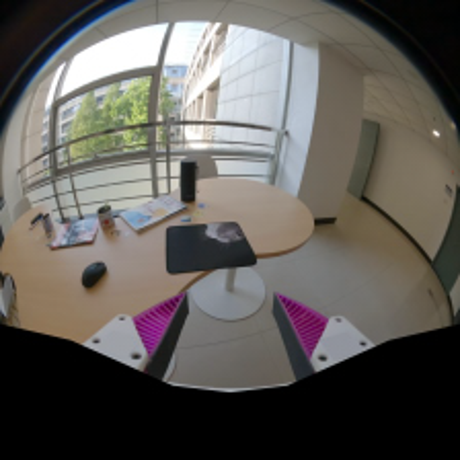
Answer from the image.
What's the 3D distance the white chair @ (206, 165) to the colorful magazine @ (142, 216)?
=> approx. 1032 mm
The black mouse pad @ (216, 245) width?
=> approx. 287 mm
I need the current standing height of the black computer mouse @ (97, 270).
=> approx. 34 mm
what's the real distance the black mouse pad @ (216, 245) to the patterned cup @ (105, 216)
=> approx. 479 mm
